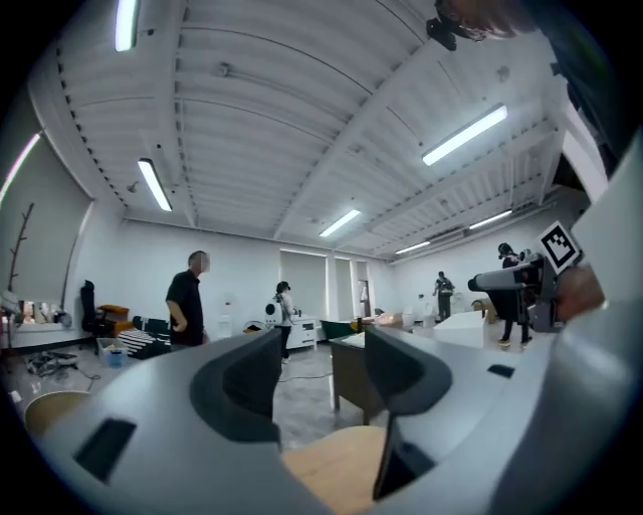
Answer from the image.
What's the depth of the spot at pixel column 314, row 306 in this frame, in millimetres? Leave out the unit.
3864
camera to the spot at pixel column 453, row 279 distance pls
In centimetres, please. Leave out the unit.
374.1
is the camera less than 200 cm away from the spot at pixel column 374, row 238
no
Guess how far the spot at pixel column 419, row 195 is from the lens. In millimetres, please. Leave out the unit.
2306
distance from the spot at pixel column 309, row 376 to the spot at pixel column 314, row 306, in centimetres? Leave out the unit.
209.5
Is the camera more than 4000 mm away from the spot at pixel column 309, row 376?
no
